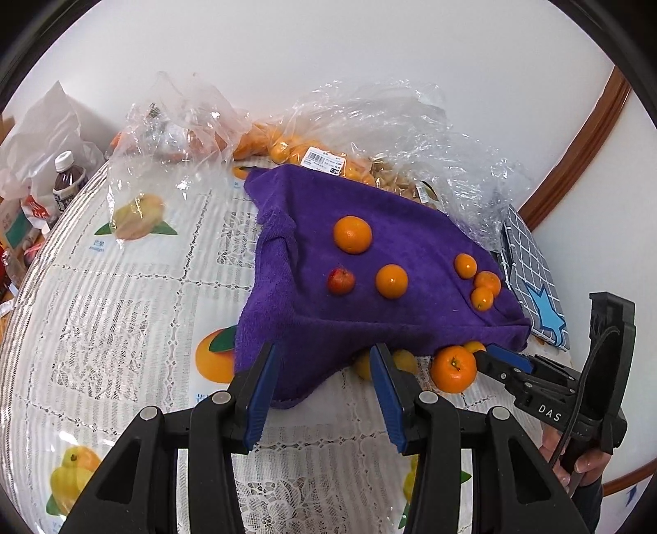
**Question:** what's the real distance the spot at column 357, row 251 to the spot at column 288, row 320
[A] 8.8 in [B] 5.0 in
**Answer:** [B] 5.0 in

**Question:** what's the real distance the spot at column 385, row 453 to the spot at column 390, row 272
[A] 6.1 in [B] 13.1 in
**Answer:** [A] 6.1 in

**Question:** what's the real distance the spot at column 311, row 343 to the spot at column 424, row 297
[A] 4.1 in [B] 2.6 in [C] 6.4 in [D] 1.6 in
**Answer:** [C] 6.4 in

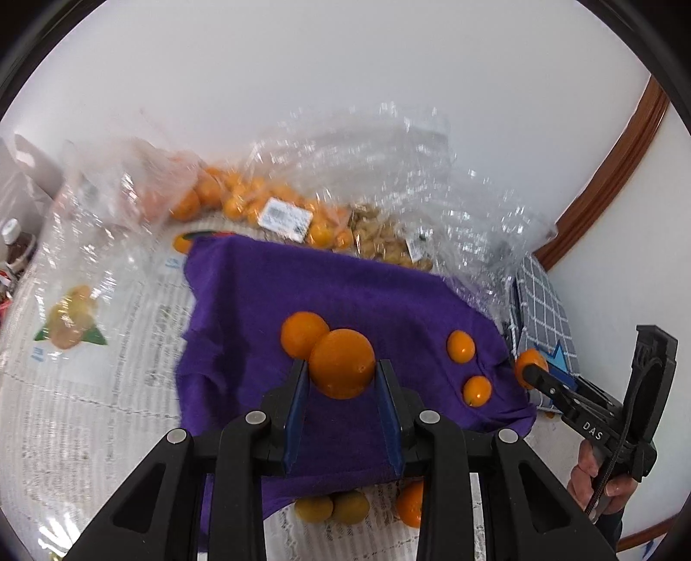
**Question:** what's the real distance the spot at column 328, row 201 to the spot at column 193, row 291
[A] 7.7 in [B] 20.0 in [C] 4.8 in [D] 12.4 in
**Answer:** [A] 7.7 in

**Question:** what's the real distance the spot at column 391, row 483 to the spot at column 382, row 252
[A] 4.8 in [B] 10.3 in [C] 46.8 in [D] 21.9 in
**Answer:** [B] 10.3 in

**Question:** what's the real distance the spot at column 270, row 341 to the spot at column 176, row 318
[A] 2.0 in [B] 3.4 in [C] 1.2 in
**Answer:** [B] 3.4 in

